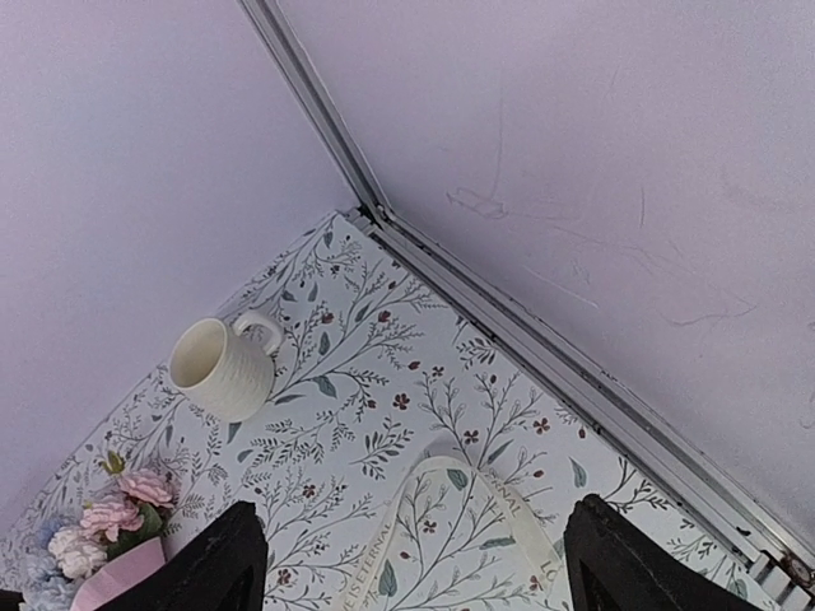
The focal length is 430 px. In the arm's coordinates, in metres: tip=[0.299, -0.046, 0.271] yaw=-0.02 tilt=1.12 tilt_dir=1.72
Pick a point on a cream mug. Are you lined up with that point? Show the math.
Cream mug: at (222, 369)
Spot straight below the gripper: (530, 557)
Error right in the picture ~ -0.268 m
Error up in the picture ~ 0.181 m
Picture right, in the arm's axes = (cos(yaw), sin(yaw)) = (cos(-0.02), sin(-0.02)) = (1.000, -0.020)
Picture up, in the arm's axes = (-sin(yaw), cos(yaw)) = (0.020, 1.000)
Move = error right * picture right + error up * picture up = -0.268 * (1.000, -0.020) + 0.181 * (0.020, 1.000) = (-0.264, 0.186) m
Target = tip + move = (0.299, -0.046) + (-0.264, 0.186) = (0.035, 0.140) m
Length of the move = sqrt((-0.264)**2 + 0.186**2) = 0.323 m
Lined up (within 0.02 m)? 0.323 >= 0.02, so no
